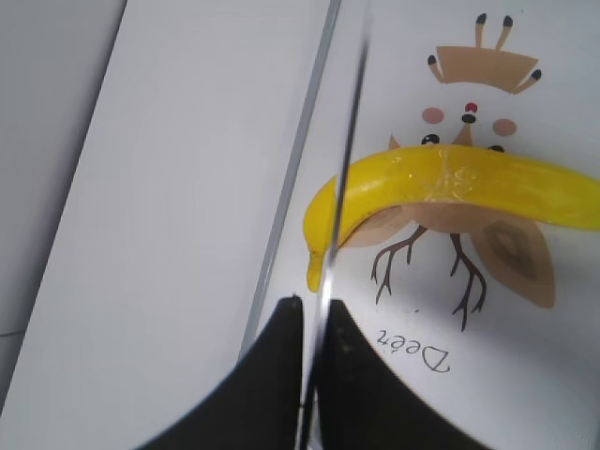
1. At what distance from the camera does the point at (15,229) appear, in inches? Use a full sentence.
The z-distance from the camera to the point at (15,229) is 14.3 inches.
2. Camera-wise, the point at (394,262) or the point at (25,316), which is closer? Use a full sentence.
Looking at the point at (394,262) and the point at (25,316), the camera sits closer to the point at (394,262).
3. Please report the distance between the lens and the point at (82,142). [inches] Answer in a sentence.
The distance between the camera and the point at (82,142) comes out to 15.3 inches.
